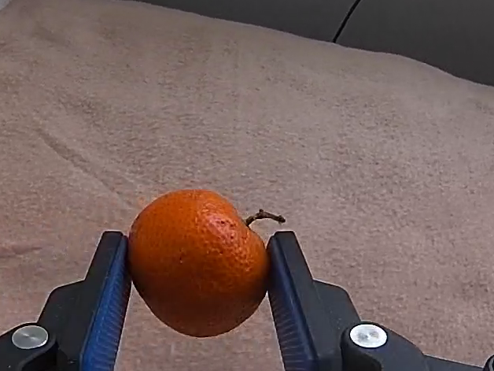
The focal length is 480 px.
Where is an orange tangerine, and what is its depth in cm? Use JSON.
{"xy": [197, 260], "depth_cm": 10.3}
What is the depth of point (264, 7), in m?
0.46
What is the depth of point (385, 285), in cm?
19.1
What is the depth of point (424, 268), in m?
0.20
